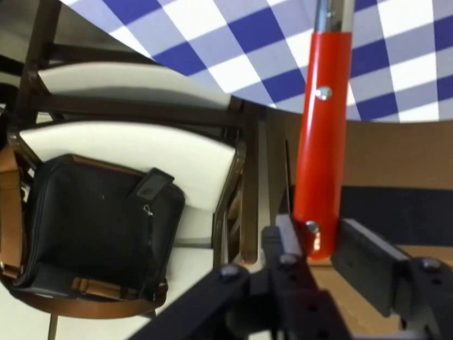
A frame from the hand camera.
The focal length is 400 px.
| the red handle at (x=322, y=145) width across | 1.7 cm. |
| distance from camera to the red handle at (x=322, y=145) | 15.4 cm. |
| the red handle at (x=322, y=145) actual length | 8.8 cm. |
